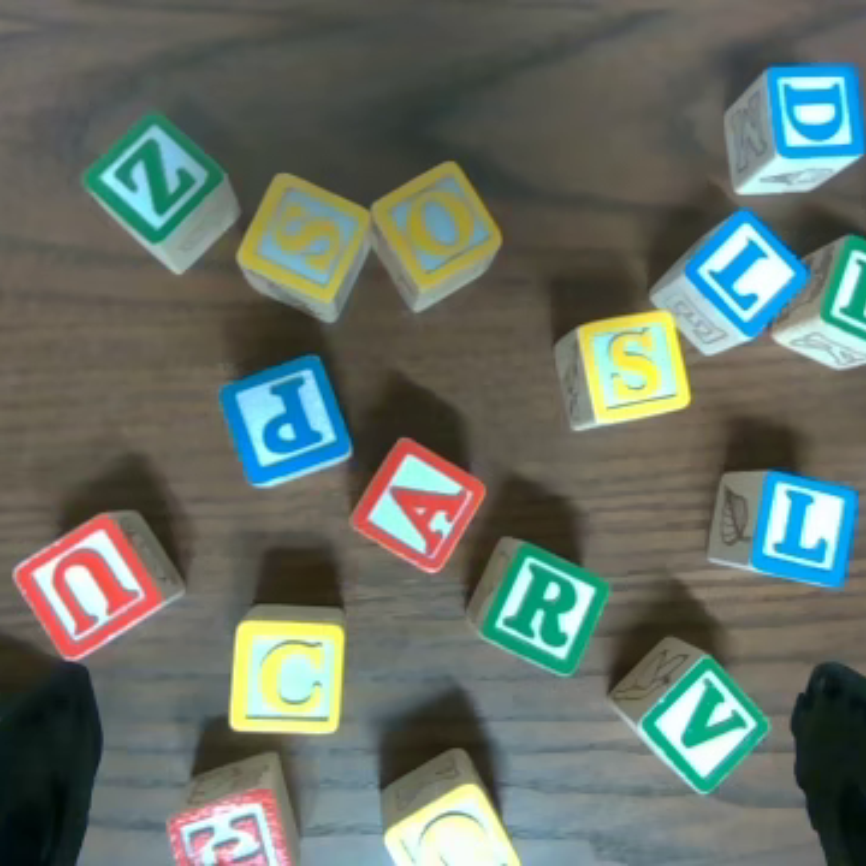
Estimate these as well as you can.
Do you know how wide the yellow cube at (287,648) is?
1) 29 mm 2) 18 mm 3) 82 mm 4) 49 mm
1
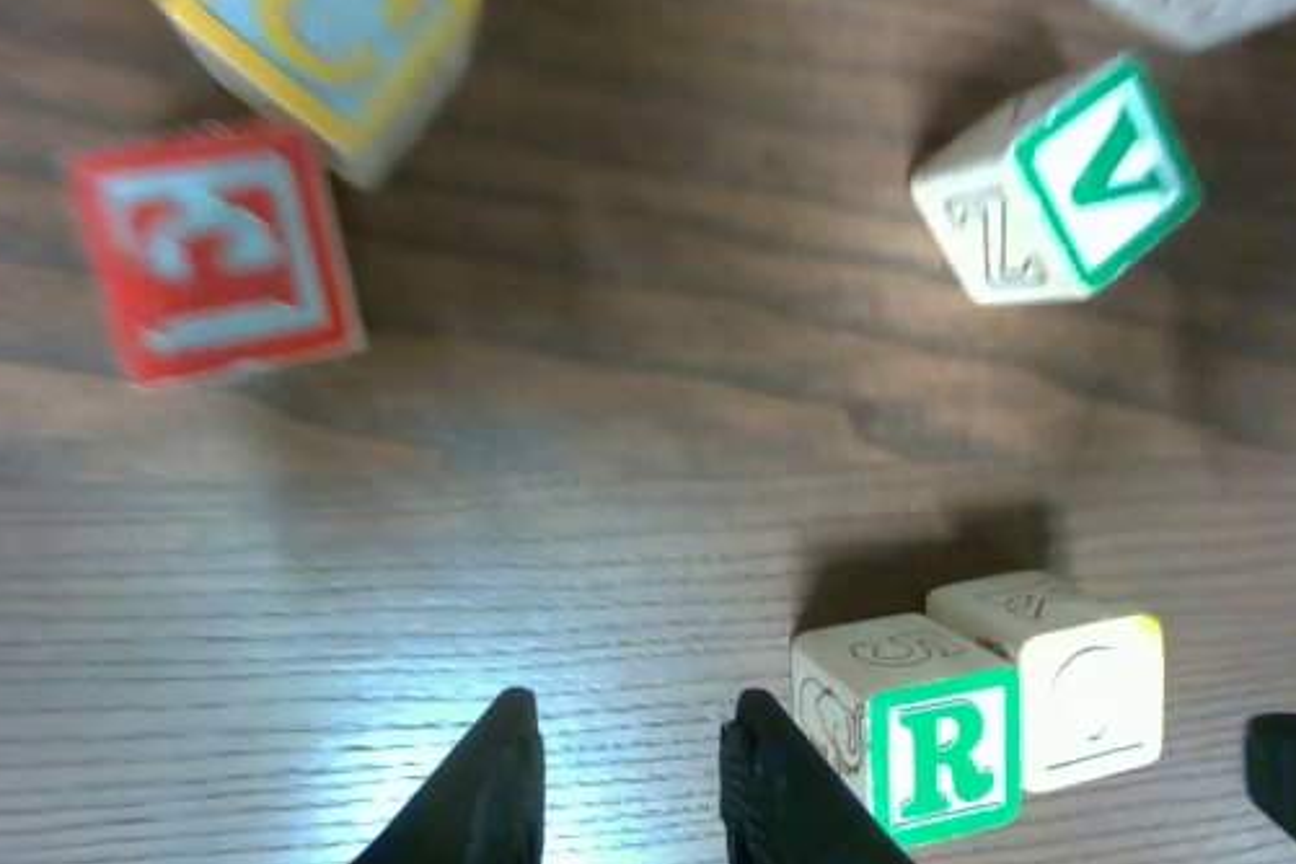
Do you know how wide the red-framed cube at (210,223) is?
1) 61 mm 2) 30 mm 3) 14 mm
2
